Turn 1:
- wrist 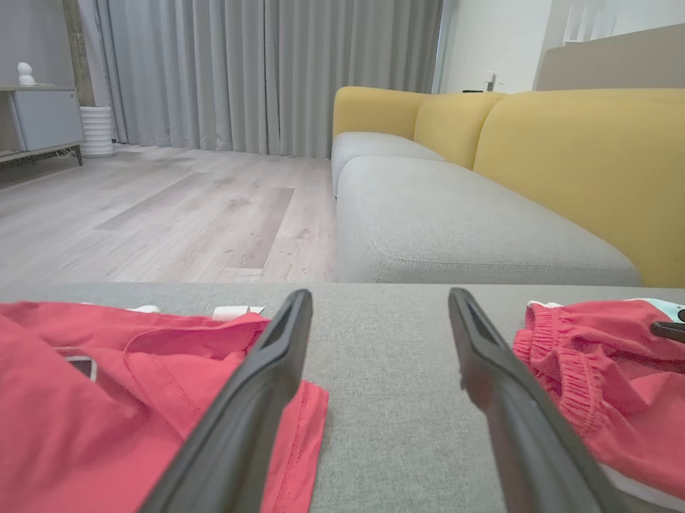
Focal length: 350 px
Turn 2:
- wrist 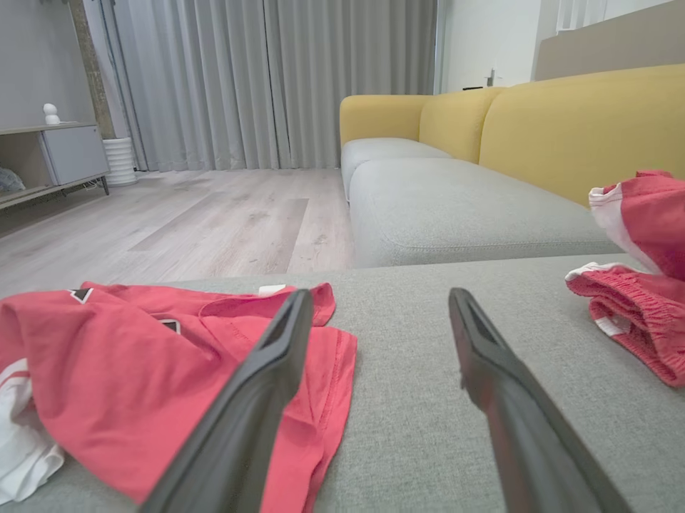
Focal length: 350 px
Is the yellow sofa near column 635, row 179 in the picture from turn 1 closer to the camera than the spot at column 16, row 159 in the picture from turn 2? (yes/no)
Yes.
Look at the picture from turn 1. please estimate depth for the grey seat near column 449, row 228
65.5 centimetres.
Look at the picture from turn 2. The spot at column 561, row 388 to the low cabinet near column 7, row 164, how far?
288.0 centimetres.
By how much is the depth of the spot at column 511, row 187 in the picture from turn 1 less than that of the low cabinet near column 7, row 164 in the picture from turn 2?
93.2 centimetres.
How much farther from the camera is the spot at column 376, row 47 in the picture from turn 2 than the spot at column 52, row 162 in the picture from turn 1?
70.3 centimetres.
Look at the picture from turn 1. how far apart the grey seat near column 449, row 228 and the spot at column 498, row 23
203.2 centimetres.
